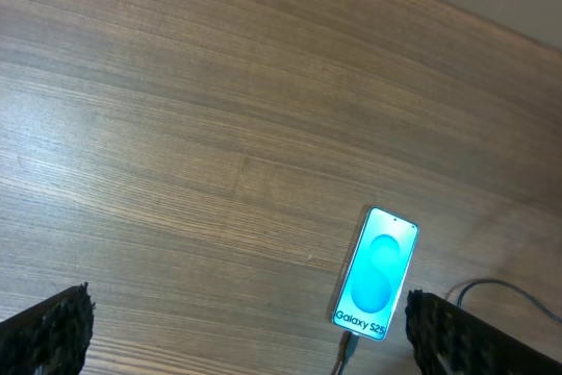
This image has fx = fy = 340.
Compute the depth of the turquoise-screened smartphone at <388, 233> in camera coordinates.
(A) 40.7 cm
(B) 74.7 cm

A

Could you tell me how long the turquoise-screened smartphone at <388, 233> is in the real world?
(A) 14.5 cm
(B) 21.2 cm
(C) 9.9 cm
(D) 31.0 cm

A

